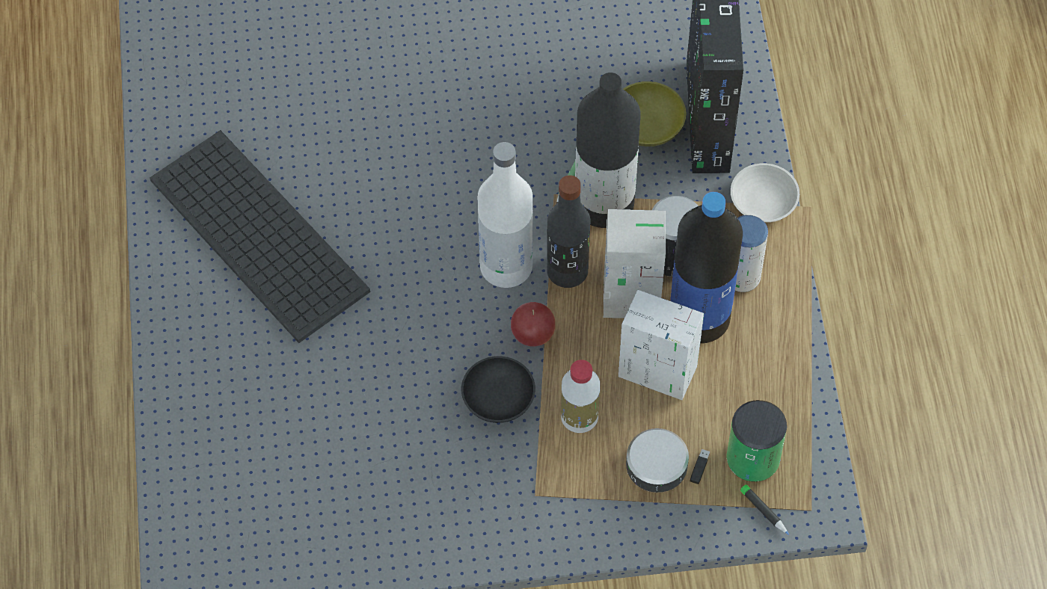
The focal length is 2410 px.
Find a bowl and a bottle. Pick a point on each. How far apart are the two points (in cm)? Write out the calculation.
Bowl: at (765, 192), depth ≈ 354.7 cm
Bottle: at (607, 149), depth ≈ 333.9 cm
Gap in the image plane ≈ 24.5 cm
Depth gap = 354.7 - 333.9 = 20.8 cm
Straight-line distance = √(gap in the image plane² + depth gap²) = √(24.5² + 20.8²) = 32.1 cm
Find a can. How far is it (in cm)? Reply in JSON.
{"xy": [751, 253], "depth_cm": 336.8}
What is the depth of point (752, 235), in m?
3.36
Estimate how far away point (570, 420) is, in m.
3.33
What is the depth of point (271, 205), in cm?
352.5
